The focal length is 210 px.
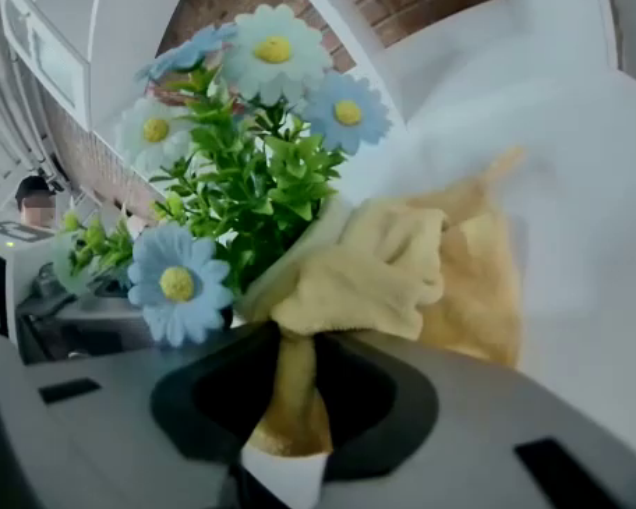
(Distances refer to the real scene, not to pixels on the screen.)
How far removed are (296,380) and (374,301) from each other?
0.057m

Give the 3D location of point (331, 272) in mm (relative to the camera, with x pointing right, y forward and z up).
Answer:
(7, 112, -10)

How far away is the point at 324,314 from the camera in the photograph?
10.6 cm

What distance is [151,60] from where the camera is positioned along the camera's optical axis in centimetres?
36.4

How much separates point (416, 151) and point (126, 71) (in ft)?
2.487

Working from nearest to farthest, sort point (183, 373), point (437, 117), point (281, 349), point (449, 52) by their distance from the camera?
1. point (183, 373)
2. point (281, 349)
3. point (437, 117)
4. point (449, 52)

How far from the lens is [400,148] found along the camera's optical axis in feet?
0.763

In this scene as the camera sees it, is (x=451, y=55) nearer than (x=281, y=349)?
No

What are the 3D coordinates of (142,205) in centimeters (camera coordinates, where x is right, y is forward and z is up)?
(-156.5, 149.4, 38.9)

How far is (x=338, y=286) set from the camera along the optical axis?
0.111 metres

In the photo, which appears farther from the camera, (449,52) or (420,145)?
(449,52)

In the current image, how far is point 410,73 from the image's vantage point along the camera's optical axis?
288mm

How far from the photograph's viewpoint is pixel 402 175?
217 millimetres

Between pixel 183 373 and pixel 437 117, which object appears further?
pixel 437 117

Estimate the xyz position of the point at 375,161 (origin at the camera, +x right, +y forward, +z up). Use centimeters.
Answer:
(7.6, 25.2, 11.7)

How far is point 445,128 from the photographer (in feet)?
0.657

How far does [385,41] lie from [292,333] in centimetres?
57.4

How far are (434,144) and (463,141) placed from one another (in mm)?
33

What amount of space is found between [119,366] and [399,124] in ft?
1.037

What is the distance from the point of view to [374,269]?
115mm

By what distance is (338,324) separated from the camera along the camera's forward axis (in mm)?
106

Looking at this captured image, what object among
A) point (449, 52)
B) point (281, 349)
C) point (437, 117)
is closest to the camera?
point (281, 349)

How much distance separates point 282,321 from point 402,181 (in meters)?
0.188
